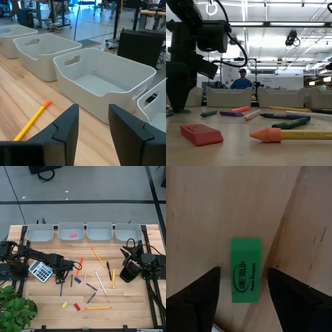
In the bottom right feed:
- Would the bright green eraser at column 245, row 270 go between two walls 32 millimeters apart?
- Yep
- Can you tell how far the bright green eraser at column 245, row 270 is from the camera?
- 10.0 centimeters
